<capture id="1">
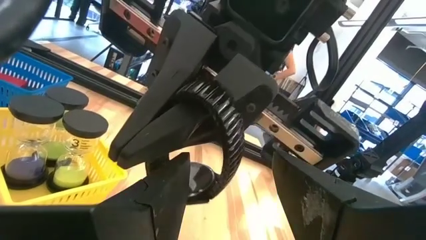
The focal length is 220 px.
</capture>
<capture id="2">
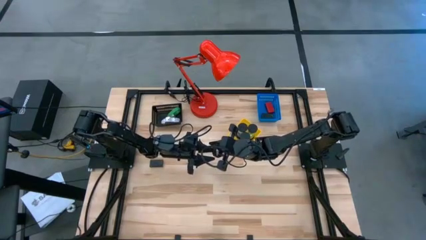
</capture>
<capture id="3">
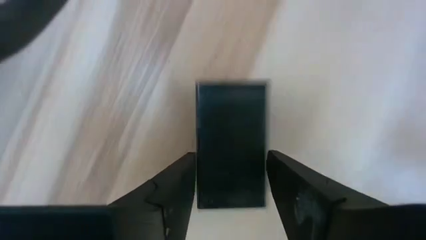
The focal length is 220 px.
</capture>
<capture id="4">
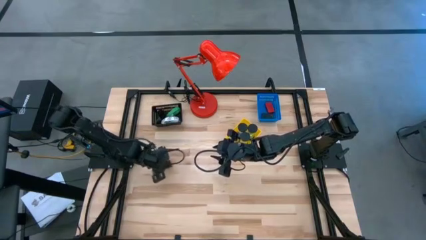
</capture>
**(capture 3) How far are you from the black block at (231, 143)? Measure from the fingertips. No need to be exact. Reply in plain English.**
Approximately 1cm.

